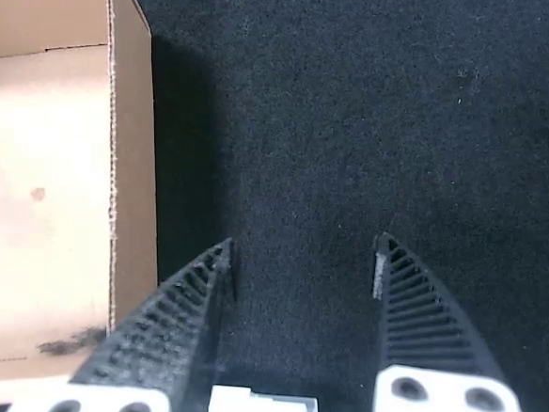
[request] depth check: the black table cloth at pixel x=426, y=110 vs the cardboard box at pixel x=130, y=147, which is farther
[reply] The black table cloth.
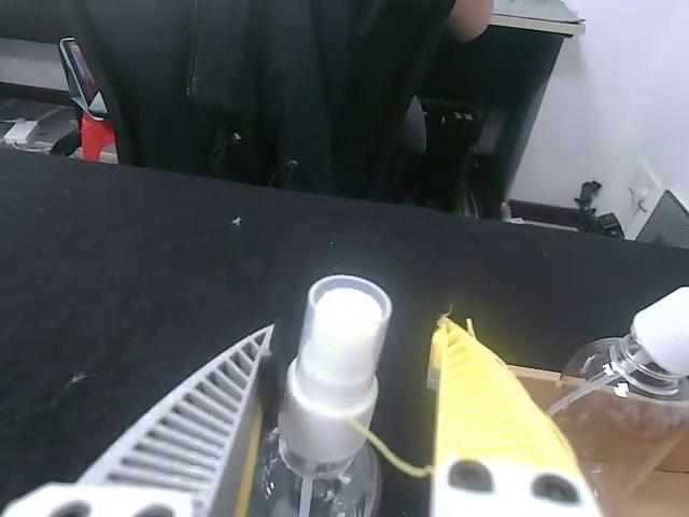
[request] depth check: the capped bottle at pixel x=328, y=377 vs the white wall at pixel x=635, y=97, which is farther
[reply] The white wall.
